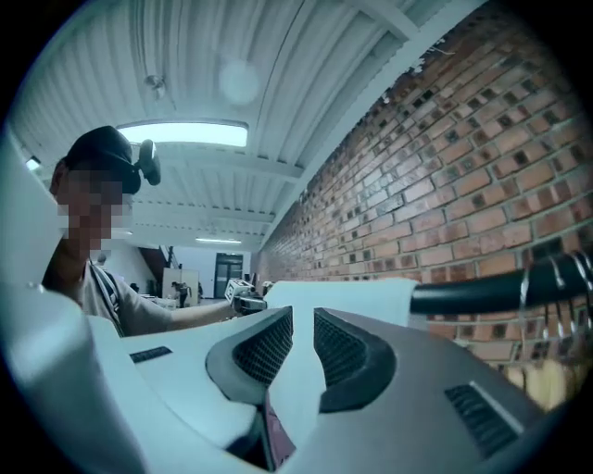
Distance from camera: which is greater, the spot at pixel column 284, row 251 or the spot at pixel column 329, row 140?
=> spot at pixel column 284, row 251
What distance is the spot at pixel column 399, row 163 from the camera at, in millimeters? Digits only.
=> 466
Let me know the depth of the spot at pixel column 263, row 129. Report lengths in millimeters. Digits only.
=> 1141
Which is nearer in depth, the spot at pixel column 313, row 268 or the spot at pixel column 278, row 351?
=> spot at pixel column 278, row 351
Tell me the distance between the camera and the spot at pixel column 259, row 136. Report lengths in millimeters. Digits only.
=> 1219
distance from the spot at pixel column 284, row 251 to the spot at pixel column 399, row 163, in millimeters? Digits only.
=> 1595
